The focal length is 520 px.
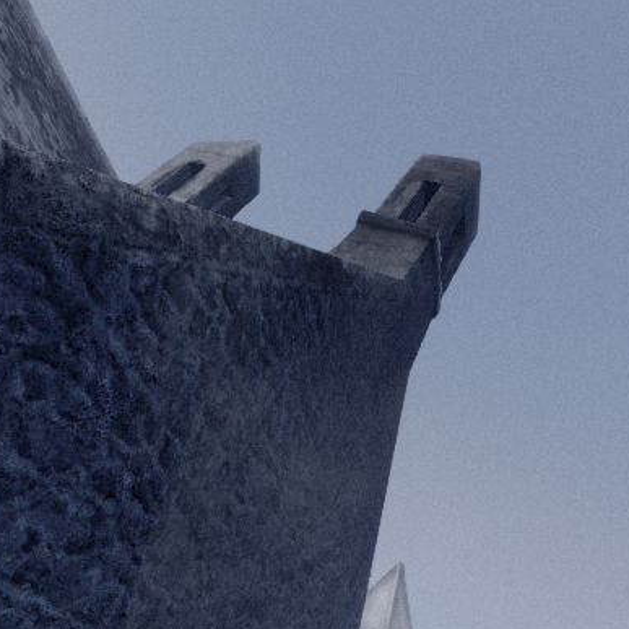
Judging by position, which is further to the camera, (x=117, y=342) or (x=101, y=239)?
(x=117, y=342)

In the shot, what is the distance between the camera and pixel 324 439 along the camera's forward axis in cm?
613

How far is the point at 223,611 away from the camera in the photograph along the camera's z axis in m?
5.17

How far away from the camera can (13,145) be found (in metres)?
2.20

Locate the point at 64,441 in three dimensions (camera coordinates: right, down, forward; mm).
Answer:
(-1243, 626, 2822)

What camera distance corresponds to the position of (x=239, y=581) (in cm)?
528

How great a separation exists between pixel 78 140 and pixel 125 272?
703cm

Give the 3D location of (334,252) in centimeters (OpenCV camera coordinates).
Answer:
(33, -97, 793)

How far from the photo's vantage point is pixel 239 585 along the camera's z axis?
5319mm

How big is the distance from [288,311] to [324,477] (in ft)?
9.47

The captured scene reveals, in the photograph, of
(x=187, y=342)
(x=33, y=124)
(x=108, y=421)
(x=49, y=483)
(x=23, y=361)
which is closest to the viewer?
(x=23, y=361)

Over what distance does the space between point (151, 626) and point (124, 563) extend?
2.93 feet

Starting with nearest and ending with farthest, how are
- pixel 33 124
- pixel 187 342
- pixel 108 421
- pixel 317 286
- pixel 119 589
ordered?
pixel 108 421, pixel 187 342, pixel 119 589, pixel 317 286, pixel 33 124

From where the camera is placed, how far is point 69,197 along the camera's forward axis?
2.41 m

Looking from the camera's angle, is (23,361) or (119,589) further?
(119,589)

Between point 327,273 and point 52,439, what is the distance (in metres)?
2.76

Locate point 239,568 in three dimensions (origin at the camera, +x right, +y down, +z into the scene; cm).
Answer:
(-67, 238, 519)

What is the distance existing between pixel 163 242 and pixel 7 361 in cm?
94

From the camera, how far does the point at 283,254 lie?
416 centimetres

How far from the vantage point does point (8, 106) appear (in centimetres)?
616

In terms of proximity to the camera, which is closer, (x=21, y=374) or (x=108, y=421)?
(x=21, y=374)

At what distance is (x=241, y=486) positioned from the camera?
4.68 meters

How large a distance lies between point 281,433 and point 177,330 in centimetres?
211
